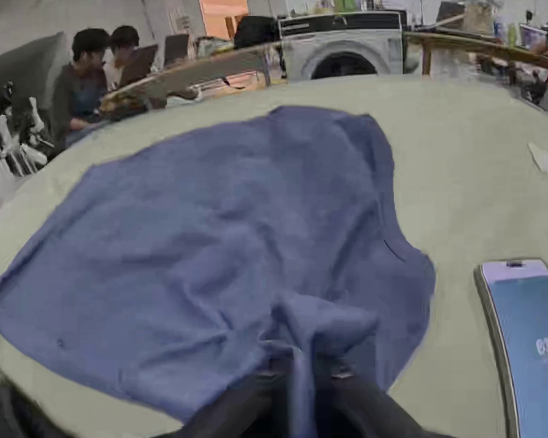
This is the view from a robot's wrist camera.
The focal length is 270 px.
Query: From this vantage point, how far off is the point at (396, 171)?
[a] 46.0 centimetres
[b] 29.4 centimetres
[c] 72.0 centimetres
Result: [b] 29.4 centimetres
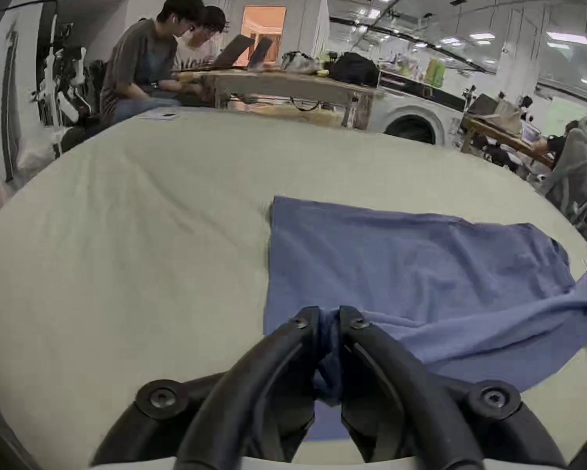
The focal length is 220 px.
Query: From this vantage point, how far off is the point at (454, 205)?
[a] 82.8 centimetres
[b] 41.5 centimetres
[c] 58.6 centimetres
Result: [b] 41.5 centimetres
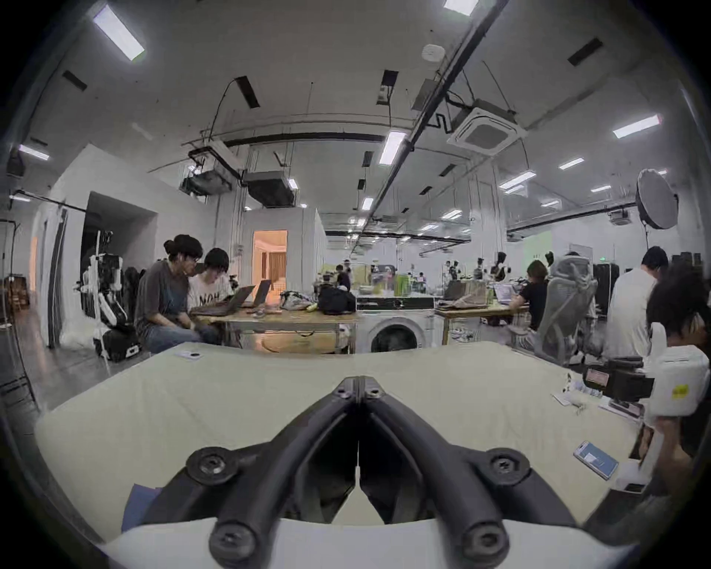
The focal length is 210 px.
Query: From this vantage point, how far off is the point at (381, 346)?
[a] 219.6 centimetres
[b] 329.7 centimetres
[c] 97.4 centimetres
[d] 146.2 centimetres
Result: [d] 146.2 centimetres
